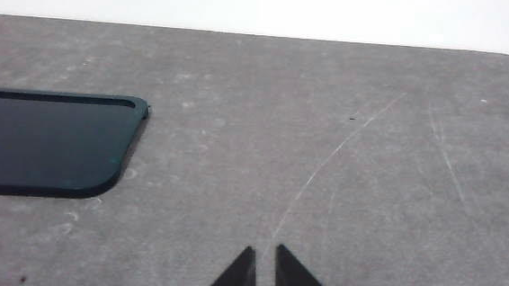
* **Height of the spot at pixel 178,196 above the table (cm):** 0.0
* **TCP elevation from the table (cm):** 11.4
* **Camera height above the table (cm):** 20.8
